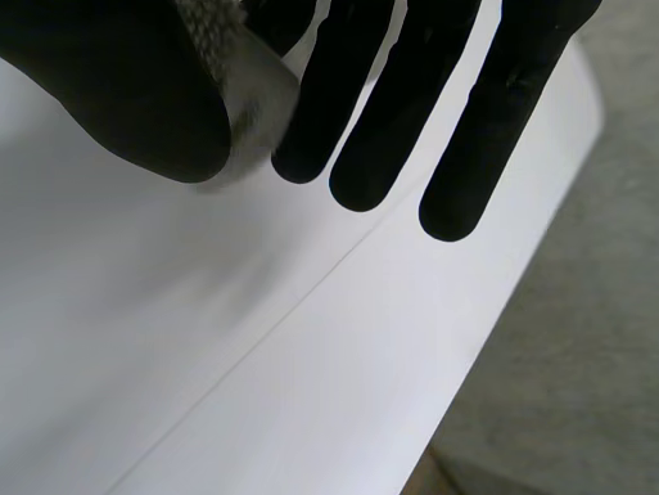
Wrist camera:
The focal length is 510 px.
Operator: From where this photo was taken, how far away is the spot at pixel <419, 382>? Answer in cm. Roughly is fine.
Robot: Depth: 32 cm.
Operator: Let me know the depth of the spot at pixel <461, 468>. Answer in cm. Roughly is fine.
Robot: The depth is 138 cm.
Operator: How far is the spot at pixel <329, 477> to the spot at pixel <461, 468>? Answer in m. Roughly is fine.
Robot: It comes to 1.26 m.
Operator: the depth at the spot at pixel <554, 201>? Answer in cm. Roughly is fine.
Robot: Somewhere near 50 cm.
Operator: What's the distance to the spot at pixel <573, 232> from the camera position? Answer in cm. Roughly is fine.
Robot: I'd estimate 80 cm.
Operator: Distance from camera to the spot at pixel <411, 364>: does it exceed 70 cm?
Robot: nope
